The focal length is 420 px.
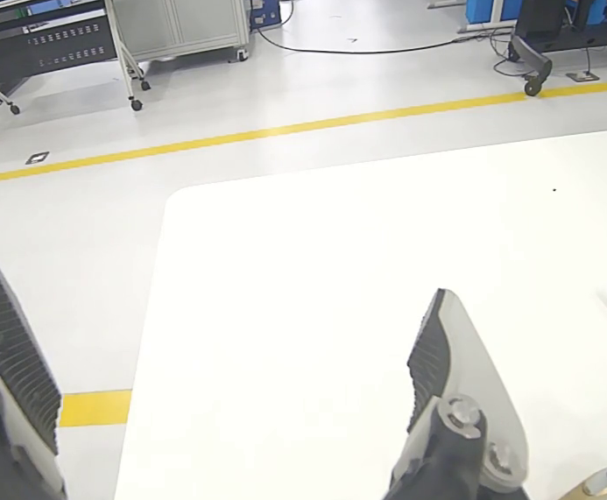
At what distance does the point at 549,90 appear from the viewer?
2.286 m

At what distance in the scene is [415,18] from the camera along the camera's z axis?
11.028ft

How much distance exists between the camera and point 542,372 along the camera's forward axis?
320 mm

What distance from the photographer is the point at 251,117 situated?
2.410 m

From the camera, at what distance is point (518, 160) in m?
0.518

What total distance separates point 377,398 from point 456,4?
12.973ft

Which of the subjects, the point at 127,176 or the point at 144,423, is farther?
the point at 127,176

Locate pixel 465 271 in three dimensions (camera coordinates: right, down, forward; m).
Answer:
(0.142, 0.019, 0.396)

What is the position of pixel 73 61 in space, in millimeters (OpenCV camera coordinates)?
(-1560, -1299, 2681)

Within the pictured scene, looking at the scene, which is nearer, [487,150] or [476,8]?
[487,150]

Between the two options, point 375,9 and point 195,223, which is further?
point 375,9

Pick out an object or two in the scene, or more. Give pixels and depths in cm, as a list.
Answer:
- padlock (602,485): 23.7 cm

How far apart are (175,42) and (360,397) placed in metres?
3.415

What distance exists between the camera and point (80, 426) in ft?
3.488

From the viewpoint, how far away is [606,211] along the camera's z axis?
17.57 inches

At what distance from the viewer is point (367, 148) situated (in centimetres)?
204.6

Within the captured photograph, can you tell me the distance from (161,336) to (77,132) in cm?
268.6

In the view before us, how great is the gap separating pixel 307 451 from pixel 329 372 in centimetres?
6.3
